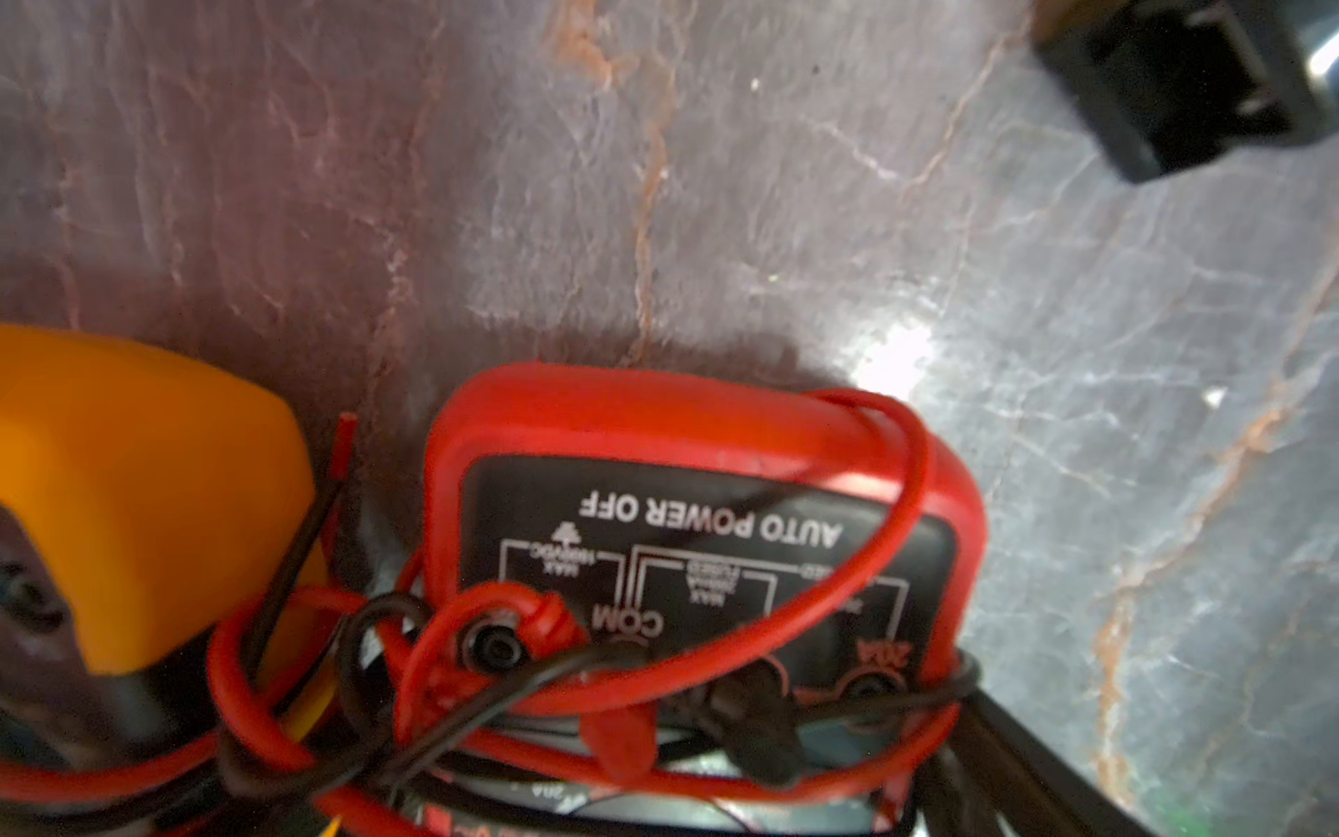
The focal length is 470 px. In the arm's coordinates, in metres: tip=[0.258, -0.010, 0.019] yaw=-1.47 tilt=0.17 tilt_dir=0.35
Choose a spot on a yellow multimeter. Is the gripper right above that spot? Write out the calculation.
Yellow multimeter: at (144, 472)
Where the gripper would land: (667, 622)
Gap right in the picture ≈ -0.063 m
Gap up in the picture ≈ 0.053 m
Picture right, in the arm's axes = (cos(yaw), sin(yaw)) = (cos(-1.47), sin(-1.47)) = (0.101, -0.995)
Picture up, in the arm's axes = (-sin(yaw), cos(yaw)) = (0.995, 0.101)
Move = gap right × picture right + gap up × picture up = -0.063 × (0.101, -0.995) + 0.053 × (0.995, 0.101) = (0.046, 0.068) m
Goal = tip + move = (0.258, -0.010) + (0.046, 0.068) = (0.304, 0.058) m
Length of the move = √(0.046² + 0.068²) = 0.082 m
Lined up (within 0.02 m)? 0.082 ≥ 0.02, so no
